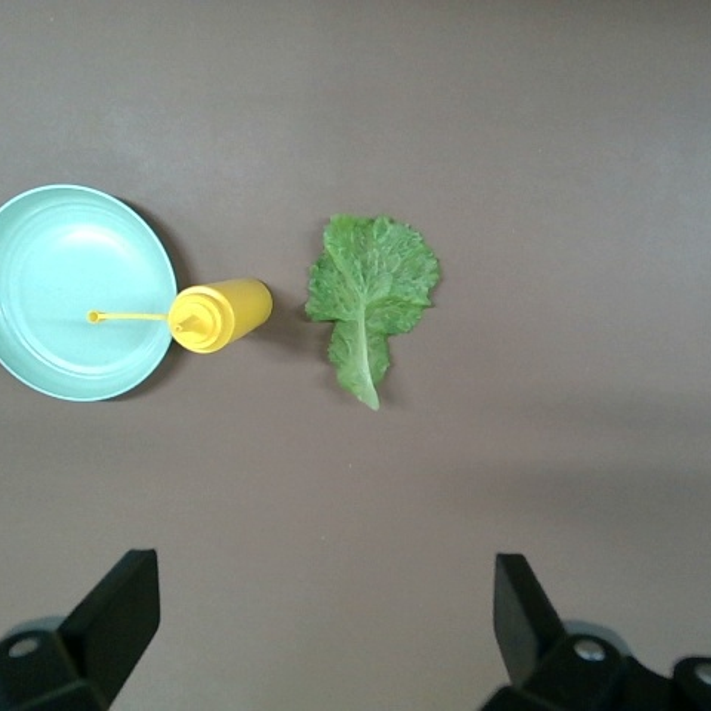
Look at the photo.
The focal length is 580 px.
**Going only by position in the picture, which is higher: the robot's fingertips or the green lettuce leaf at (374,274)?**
the green lettuce leaf at (374,274)

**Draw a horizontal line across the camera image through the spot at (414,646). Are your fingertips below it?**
no

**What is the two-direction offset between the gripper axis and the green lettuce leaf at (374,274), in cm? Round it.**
2 centimeters to the right, 9 centimeters up

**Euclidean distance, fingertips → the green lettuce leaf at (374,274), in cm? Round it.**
roughly 38 centimeters

